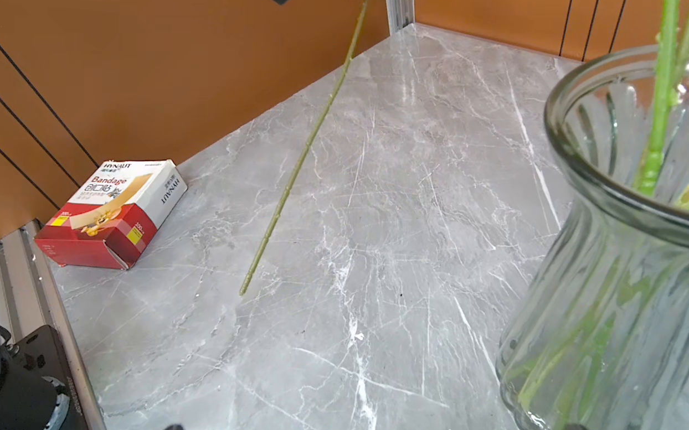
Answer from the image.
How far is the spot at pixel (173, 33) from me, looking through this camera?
~22.3 inches
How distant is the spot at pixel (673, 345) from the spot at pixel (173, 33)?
~25.2 inches
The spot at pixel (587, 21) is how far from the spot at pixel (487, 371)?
~21.1 inches
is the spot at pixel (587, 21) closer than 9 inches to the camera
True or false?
false
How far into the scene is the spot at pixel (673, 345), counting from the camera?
~5.7 inches
